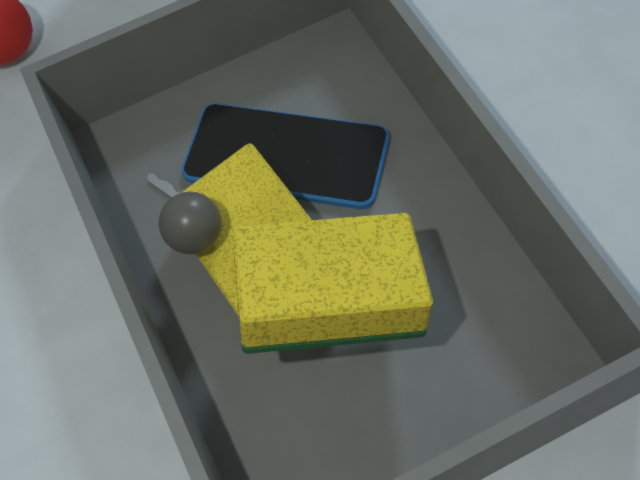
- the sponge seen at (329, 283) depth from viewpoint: 48 cm
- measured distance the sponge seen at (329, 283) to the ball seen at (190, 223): 10 cm
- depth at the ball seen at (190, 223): 52 cm
